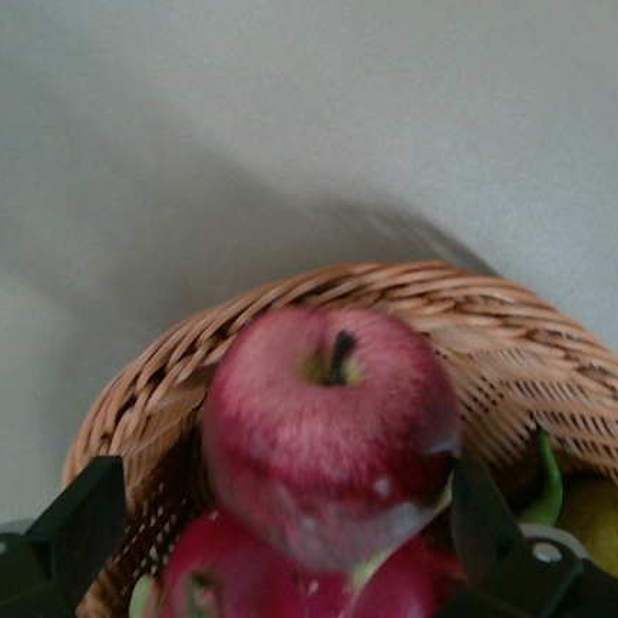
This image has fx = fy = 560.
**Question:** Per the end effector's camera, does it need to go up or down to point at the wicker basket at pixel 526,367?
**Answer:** up

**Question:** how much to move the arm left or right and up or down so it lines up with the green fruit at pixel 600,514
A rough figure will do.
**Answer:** right by 136 mm, down by 51 mm

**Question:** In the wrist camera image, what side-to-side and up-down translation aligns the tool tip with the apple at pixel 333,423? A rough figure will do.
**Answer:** right by 13 mm, up by 29 mm

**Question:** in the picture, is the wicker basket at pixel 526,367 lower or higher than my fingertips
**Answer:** higher

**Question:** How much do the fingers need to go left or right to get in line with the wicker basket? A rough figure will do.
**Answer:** right by 93 mm

